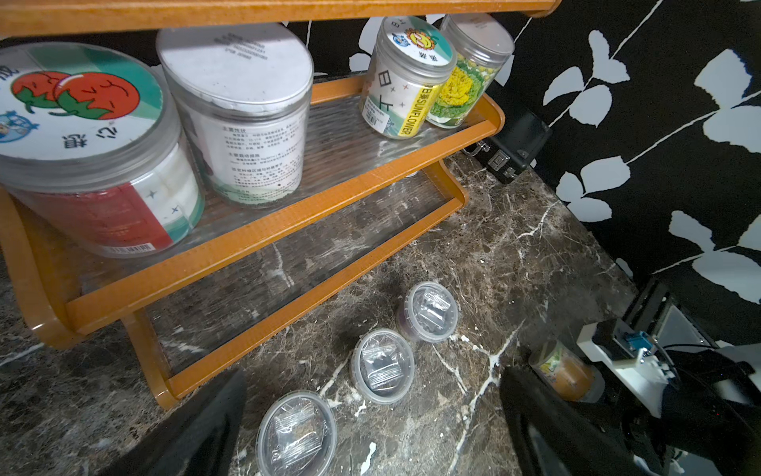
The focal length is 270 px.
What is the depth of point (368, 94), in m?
0.294
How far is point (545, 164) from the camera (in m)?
0.707
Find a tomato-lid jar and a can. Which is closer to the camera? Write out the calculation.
Tomato-lid jar: pixel (96, 166), depth: about 12.0 cm
Can: pixel (413, 62), depth: about 24.4 cm
Comparison: 12.0 < 24.4
Answer: tomato-lid jar
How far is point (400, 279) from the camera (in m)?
0.411
